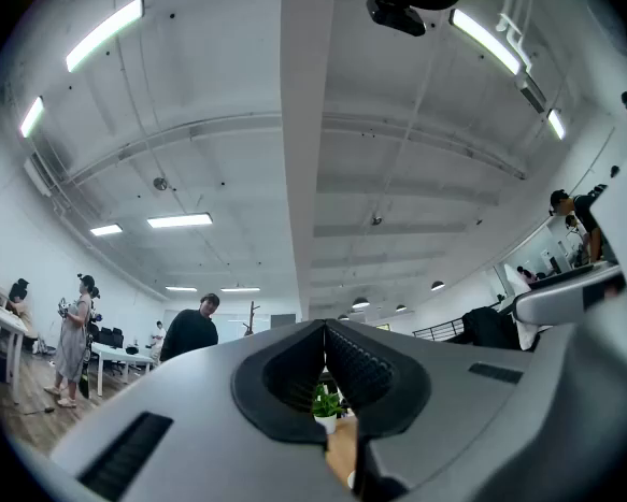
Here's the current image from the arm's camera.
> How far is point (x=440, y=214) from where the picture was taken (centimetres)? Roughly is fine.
I'd say 375 centimetres.
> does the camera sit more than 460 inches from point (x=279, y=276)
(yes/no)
No
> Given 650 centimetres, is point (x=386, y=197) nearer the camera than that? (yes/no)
Yes
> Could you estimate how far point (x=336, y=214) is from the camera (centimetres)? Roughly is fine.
I'd say 364 centimetres.
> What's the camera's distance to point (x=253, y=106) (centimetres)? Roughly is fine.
The camera is 146 centimetres from point (x=253, y=106).
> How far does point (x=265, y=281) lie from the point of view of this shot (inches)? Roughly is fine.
About 244 inches from the camera.
